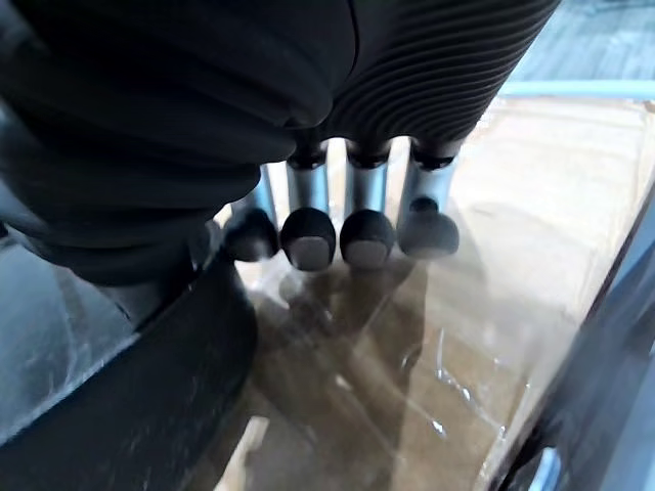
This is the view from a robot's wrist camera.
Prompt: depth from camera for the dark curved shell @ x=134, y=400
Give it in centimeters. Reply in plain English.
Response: The dark curved shell @ x=134, y=400 appears at a camera distance of 7.8 centimeters.

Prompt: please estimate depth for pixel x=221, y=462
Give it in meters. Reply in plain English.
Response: Along the camera's viewing axis, pixel x=221, y=462 is 0.103 meters out.

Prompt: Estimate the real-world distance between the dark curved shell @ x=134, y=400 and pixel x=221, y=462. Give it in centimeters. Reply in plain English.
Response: Between the dark curved shell @ x=134, y=400 and pixel x=221, y=462, the distance is 4.3 centimeters.

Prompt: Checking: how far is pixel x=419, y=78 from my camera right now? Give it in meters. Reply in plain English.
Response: The depth of pixel x=419, y=78 is 0.063 meters.

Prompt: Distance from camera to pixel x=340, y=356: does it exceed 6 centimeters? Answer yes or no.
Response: Yes.

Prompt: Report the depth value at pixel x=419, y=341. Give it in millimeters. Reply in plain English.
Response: Pixel x=419, y=341 is at a depth of 104 millimeters.

